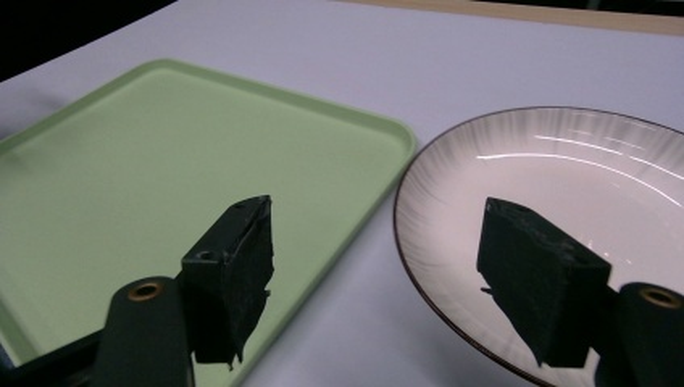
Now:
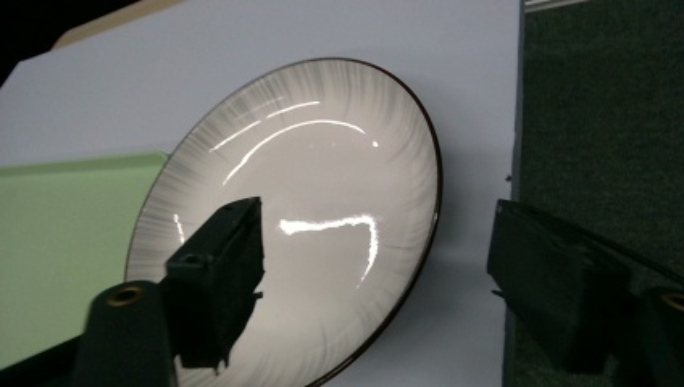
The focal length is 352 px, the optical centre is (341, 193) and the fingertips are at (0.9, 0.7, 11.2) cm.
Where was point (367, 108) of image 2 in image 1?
[675, 178]
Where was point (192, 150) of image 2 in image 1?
[461, 137]
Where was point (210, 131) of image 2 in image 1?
[482, 127]
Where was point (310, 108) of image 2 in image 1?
[594, 151]
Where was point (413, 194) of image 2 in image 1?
out of view
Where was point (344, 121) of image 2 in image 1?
[639, 179]
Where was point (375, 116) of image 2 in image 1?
out of view
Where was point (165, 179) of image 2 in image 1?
[432, 151]
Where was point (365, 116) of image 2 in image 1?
[671, 185]
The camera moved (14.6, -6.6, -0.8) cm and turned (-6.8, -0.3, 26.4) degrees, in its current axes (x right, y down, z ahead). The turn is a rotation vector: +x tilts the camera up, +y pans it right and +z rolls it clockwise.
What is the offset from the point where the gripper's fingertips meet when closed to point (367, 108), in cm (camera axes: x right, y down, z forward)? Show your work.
Same point in image 1: (675, 178)
Lens distortion: small
Corrected for the turn = (675, 178) rotated by (6.8, 0.3, -26.4) degrees = (638, -18)
Shift in x = 638 - 367 = 271 px
Pixels from centre = 638 - 341 = 297 px
Depth = (focal length * move right - pixels from centre * move ahead) / shift = (352 * 14.6 - 297 * (-0.8)) / 271 = (5139.2 - (-237.6)) / 271 = 5376.8 / 271 = 19.8 cm
Right of the camera = (x - centre x) * depth / focal length = (367 - 341) * 19.8 / 352 = 1.5 cm
Down from the camera = (y - centre y) * depth / focal length = (108 - 193) * 19.8 / 352 = -4.8 cm
From the fingertips = (right, down, depth) - fingertips = (1.5, -4.8, 19.8) - (0.9, 0.7, 11.2) = (0.6, -5.5, 8.6) cm
Would the fingertips close on that exact spot? no
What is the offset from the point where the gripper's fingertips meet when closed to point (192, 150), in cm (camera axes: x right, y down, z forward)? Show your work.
Same point in image 1: (461, 137)
Lens distortion: small
Corrected for the turn = (461, 137) rotated by (6.8, 0.3, -26.4) degrees = (419, 44)
Shift in x = 419 - 192 = 227 px
Pixels from centre = 419 - 341 = 78 px
Depth = (focal length * move right - pixels from centre * move ahead) / shift = (352 * 14.6 - 78 * (-0.8)) / 227 = (5139.2 - (-62.4)) / 227 = 5201.6 / 227 = 22.9 cm
Right of the camera = (x - centre x) * depth / focal length = (192 - 341) * 22.9 / 352 = -9.7 cm
Down from the camera = (y - centre y) * depth / focal length = (150 - 193) * 22.9 / 352 = -2.8 cm
From the fingertips = (right, down, depth) - fingertips = (-9.7, -2.8, 22.9) - (0.9, 0.7, 11.2) = (-10.6, -3.5, 11.7) cm
Would the fingertips close on that exact spot? no
